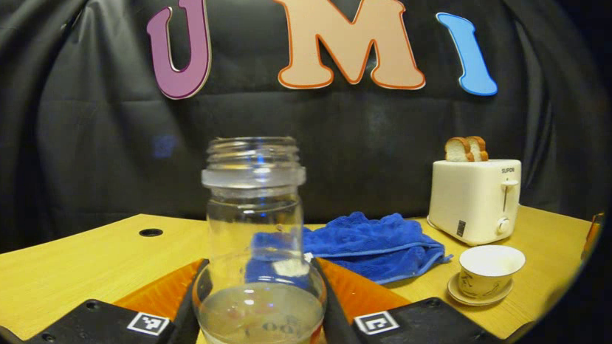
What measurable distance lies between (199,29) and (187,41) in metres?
0.065

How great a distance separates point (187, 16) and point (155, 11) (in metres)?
0.207

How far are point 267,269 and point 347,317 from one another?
0.041 m

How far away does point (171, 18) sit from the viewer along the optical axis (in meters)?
0.392

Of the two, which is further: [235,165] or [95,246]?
[95,246]

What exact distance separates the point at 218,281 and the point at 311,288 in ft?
0.130

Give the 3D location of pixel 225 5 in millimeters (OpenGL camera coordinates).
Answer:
(-174, 466, -419)

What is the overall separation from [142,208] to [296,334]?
2.091 ft

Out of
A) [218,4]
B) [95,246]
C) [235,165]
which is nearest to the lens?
[235,165]

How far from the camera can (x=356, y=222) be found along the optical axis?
0.403m

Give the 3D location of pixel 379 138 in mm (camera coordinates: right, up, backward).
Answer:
(165, 80, -499)

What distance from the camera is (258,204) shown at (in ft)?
0.277

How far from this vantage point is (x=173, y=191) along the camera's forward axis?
0.530 m

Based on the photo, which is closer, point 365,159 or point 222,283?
point 222,283

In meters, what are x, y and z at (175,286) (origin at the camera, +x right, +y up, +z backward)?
(-0.059, -0.064, -0.089)

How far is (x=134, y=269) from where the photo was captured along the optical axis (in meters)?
0.266

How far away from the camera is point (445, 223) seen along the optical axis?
1.330ft

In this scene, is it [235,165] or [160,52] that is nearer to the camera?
[235,165]

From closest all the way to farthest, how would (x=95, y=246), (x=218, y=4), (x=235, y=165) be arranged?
(x=235, y=165) → (x=95, y=246) → (x=218, y=4)

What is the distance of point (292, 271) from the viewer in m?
0.093

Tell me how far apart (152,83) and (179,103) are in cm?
11.3

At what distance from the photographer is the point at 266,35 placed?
0.442 metres

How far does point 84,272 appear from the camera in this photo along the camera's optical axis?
204mm
